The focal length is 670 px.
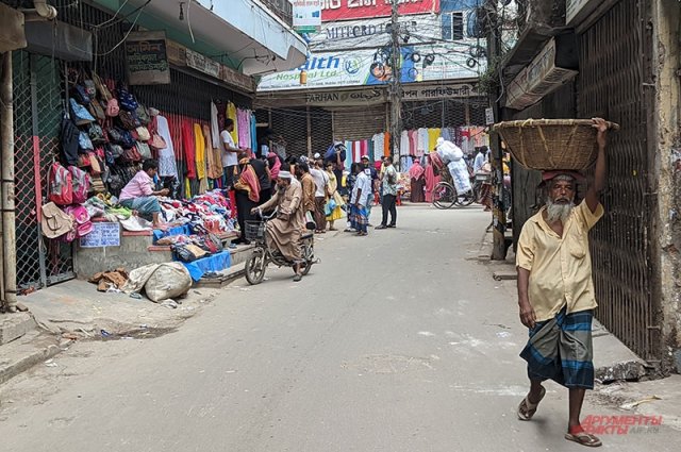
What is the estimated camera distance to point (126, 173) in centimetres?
1141

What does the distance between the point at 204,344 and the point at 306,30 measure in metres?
13.2

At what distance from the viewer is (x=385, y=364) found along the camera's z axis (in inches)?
241

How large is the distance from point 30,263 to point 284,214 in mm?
3980

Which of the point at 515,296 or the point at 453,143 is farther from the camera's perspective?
the point at 453,143

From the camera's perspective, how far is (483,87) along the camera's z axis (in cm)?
1300

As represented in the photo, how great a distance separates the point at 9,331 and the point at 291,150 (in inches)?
941

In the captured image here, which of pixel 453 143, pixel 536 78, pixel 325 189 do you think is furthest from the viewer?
pixel 453 143

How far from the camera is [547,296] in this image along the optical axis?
4.25 m

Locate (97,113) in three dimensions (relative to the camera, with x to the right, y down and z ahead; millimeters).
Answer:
(-3792, -1759, 10453)

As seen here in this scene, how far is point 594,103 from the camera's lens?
705cm

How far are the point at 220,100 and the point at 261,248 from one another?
6.39 meters

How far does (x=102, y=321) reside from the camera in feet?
26.5

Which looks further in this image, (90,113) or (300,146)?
(300,146)

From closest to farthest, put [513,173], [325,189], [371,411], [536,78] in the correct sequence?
[371,411] < [536,78] < [513,173] < [325,189]

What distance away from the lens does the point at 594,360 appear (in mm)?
5809

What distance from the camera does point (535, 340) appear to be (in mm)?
4297

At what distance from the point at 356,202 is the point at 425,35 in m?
13.7

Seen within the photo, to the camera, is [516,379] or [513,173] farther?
[513,173]

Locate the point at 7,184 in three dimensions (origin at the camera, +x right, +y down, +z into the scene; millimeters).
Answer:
(-3511, -438, 7078)

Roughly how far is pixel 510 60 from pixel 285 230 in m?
4.49

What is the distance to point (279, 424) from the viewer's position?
462cm

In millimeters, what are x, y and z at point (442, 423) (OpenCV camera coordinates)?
(697, 1358, 4598)
